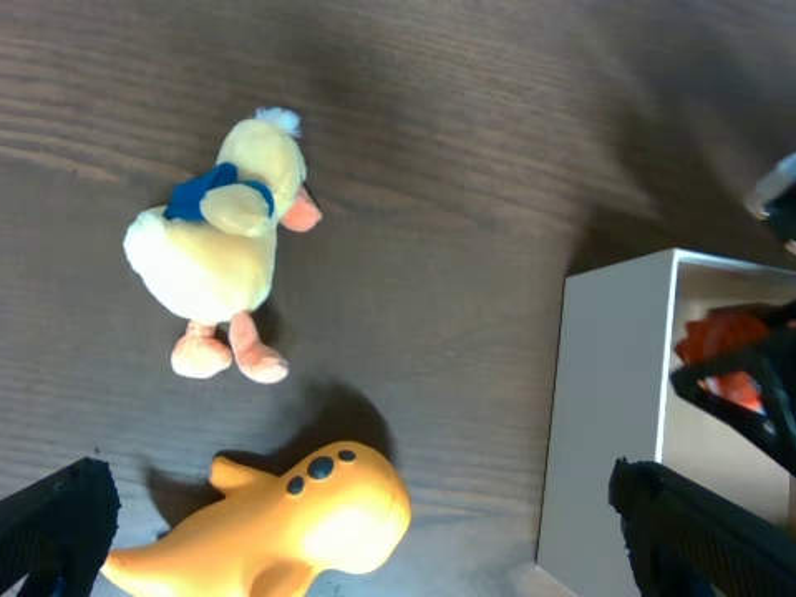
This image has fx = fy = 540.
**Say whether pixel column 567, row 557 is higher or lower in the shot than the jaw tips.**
Lower.

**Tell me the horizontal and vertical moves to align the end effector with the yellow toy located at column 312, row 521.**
Left 2.3 cm, then down 13.7 cm.

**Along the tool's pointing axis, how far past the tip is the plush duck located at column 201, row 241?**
17.8 cm.

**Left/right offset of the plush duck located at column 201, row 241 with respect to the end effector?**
Left 7.8 cm.

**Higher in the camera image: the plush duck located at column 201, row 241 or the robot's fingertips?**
The plush duck located at column 201, row 241.

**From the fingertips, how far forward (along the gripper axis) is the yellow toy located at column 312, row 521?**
11.4 cm.

